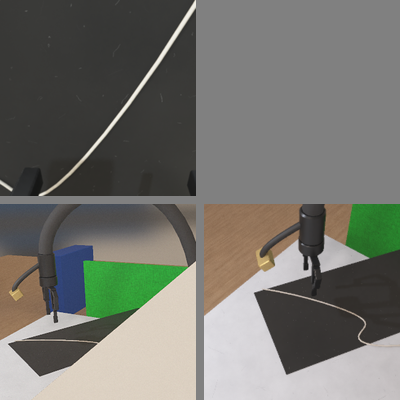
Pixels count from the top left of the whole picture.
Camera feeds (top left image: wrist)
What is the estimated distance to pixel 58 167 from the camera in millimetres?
234

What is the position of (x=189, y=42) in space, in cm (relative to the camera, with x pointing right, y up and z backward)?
(6.6, 4.0, -16.1)

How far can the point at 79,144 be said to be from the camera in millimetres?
217

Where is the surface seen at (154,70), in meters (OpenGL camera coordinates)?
(0.043, 0.021, -0.171)

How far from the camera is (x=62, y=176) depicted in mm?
240

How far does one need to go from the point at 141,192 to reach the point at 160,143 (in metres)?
0.069

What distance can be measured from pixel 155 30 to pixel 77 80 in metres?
0.071

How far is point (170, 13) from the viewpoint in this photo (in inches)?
6.02

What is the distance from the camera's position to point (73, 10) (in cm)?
15.9

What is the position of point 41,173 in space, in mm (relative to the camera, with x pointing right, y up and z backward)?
(-58, -78, -241)

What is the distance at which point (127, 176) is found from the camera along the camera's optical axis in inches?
9.14

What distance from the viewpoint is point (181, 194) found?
0.239 metres

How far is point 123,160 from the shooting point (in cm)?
22.2

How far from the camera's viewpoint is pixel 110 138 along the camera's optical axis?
21.0 cm
